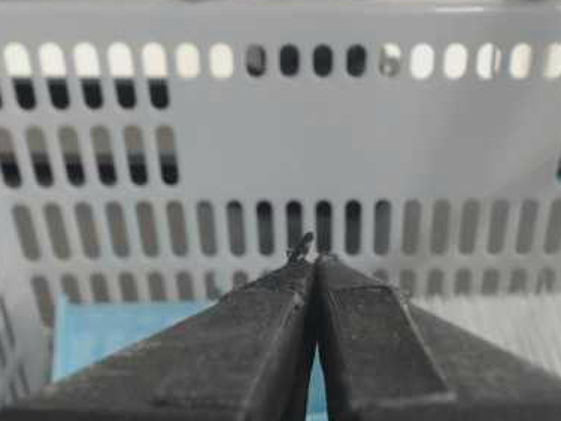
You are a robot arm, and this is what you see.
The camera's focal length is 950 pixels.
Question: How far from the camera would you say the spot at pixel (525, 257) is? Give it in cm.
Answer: 52.6 cm

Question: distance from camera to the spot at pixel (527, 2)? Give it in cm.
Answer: 44.1 cm

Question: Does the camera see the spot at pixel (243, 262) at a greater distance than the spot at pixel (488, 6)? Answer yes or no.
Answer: yes

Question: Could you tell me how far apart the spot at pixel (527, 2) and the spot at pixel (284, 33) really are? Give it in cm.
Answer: 11.5 cm

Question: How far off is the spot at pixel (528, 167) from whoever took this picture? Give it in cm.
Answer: 50.0 cm

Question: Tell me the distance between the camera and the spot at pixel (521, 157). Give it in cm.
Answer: 49.7 cm

